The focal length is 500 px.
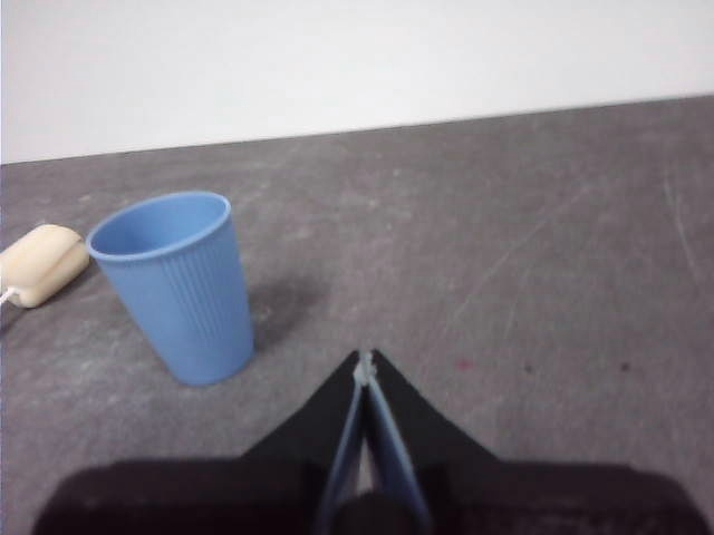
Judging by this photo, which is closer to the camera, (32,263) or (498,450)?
(498,450)

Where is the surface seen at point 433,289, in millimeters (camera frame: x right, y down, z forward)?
(51, 18, 377)

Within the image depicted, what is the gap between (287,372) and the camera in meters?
0.323

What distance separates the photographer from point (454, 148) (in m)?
0.629

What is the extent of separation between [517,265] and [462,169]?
0.210 metres

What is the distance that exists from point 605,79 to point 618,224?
1.180ft

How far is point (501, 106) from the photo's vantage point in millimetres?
719

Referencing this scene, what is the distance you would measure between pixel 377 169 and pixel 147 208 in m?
0.332

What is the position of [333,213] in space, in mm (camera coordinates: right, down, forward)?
(-34, -55, 522)

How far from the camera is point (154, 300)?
0.908 feet

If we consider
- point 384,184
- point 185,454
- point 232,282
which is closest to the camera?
point 185,454

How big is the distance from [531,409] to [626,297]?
121 mm

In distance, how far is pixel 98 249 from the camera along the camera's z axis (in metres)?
0.283

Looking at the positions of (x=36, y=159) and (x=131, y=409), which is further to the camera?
(x=36, y=159)

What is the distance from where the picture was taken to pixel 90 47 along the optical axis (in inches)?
30.38

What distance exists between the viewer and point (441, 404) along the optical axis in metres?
0.283

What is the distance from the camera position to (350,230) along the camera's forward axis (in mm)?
483

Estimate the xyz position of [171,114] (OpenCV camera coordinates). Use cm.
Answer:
(-31.2, -24.4, 81.0)

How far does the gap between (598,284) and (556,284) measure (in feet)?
0.090

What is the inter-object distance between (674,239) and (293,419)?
15.31 inches

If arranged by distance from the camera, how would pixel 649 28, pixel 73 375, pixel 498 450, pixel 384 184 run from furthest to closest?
pixel 649 28 → pixel 384 184 → pixel 73 375 → pixel 498 450

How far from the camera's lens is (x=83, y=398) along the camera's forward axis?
33.2 centimetres

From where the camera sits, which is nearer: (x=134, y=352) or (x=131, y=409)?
(x=131, y=409)
